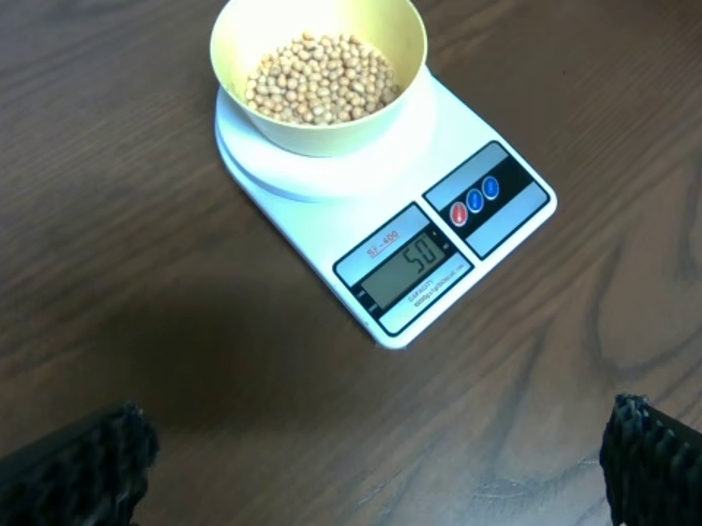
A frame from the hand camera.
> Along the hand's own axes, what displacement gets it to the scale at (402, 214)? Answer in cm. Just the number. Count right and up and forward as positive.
[1.2, -2.8, 20.2]
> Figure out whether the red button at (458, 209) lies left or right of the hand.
right
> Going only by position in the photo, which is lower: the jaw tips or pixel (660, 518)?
pixel (660, 518)
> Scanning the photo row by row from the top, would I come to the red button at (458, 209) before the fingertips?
yes
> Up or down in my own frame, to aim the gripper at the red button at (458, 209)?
down
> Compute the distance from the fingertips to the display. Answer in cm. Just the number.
19.0
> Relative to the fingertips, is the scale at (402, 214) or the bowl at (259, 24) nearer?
scale
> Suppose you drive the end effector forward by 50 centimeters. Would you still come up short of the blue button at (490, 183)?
no
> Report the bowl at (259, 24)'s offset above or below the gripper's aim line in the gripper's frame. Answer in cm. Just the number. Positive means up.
7.7
